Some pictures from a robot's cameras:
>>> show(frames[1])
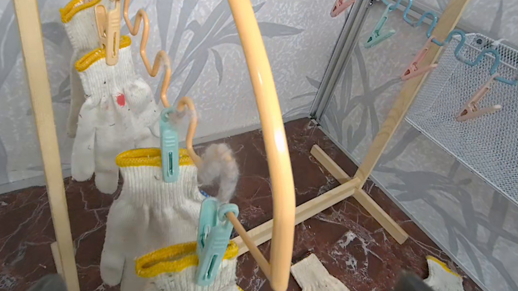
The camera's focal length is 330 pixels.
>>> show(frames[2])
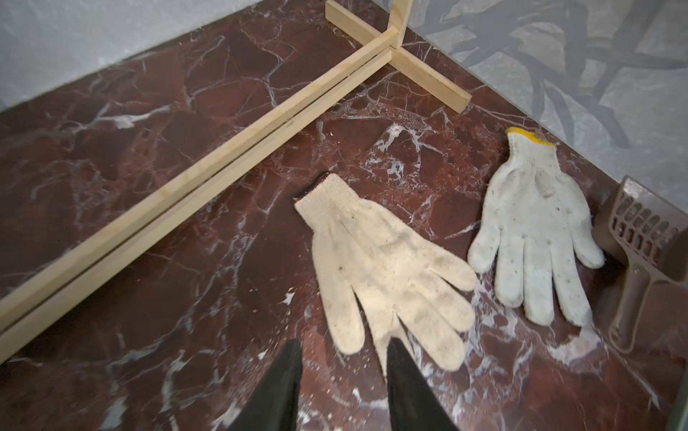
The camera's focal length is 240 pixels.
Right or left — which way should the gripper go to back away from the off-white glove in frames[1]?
right
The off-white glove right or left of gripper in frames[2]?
right
